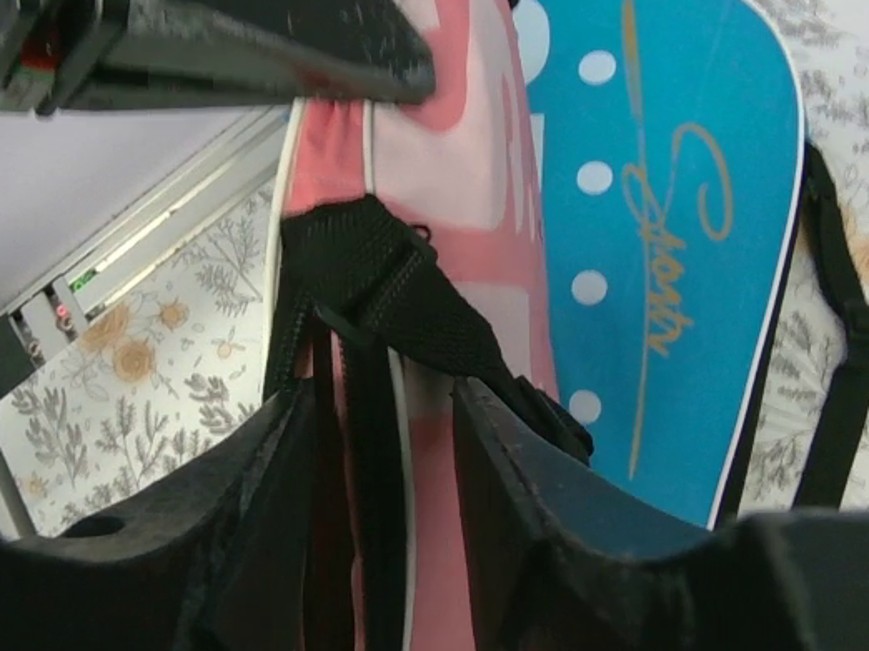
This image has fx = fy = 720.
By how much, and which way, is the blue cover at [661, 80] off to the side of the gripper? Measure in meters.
Looks like 0.156 meters right.
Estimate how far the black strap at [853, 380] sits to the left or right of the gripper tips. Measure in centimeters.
Around 22.8 centimeters right.
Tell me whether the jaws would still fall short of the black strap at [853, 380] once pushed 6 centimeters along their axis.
yes
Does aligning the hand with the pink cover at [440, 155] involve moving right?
yes
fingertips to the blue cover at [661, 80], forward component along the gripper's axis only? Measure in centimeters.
Close to 27.6 centimeters.
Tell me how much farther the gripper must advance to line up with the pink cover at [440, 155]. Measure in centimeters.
5.7 centimeters more.
